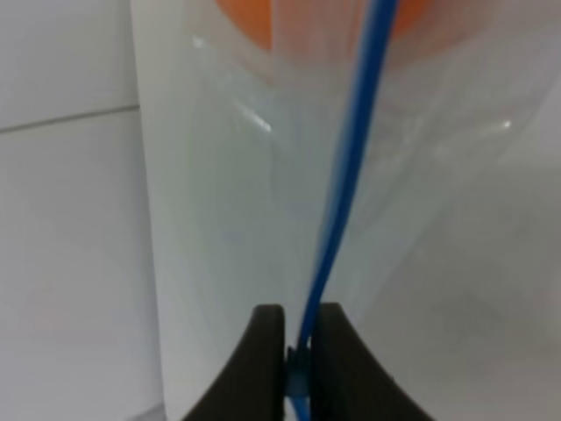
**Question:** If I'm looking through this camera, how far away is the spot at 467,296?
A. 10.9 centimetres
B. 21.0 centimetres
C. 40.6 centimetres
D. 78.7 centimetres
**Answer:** B

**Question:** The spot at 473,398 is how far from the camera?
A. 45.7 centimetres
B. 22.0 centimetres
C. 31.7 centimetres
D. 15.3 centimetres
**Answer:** B

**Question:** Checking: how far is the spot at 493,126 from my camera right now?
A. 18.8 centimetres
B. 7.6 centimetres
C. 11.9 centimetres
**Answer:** A

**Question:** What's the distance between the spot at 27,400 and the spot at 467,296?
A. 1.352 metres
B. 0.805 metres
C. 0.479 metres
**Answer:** C

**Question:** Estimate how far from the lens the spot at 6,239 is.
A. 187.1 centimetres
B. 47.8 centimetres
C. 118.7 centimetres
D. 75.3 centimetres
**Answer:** B

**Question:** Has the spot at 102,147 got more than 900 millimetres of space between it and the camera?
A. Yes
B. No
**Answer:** B

